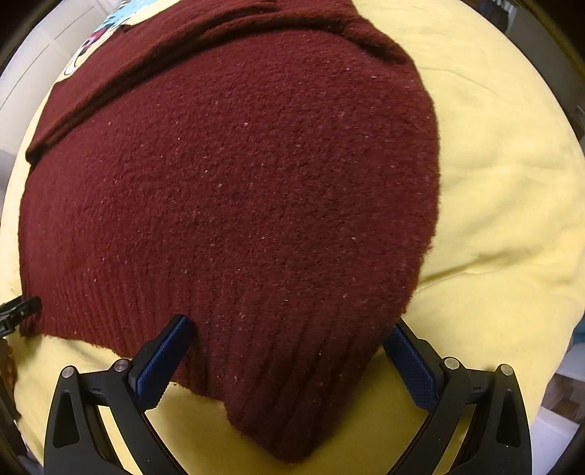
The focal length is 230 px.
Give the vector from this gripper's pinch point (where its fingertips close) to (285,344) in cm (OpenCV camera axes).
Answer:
(-0.3, 0.3, -3.9)

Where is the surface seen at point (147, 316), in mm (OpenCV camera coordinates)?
(-78, 37, 103)

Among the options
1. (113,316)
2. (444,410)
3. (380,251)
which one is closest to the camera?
(444,410)

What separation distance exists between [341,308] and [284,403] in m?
0.051

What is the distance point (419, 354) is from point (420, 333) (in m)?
0.022

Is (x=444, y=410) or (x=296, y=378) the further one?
(x=296, y=378)

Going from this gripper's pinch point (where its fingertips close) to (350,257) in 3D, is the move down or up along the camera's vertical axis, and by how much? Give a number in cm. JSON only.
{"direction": "up", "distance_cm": 3.4}

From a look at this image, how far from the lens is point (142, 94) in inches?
4.57

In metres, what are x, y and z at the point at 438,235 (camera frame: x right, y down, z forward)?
(0.071, -0.007, 0.090)

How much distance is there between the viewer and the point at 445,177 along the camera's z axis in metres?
0.092

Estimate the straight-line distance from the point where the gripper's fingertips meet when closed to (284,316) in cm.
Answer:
3.9

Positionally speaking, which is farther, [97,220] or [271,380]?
[97,220]

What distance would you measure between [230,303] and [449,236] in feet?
0.354

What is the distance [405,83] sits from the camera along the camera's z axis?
86 millimetres

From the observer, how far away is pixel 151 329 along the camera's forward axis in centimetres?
10.3

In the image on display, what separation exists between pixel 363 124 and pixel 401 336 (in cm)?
9.5

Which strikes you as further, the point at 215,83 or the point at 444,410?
the point at 215,83

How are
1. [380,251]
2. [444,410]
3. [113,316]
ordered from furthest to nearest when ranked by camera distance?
[113,316]
[380,251]
[444,410]

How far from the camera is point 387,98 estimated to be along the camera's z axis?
0.088m

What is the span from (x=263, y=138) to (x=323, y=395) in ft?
0.394

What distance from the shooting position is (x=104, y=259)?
0.109 m

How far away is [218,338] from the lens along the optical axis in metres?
0.097

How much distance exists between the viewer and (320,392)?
0.084 metres

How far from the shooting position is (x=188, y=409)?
0.100 meters

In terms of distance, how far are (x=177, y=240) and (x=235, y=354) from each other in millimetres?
61

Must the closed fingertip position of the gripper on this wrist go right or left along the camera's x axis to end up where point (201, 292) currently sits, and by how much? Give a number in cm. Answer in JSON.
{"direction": "left", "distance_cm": 4.2}

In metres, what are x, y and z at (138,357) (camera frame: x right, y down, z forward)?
(-0.056, 0.040, 0.064)
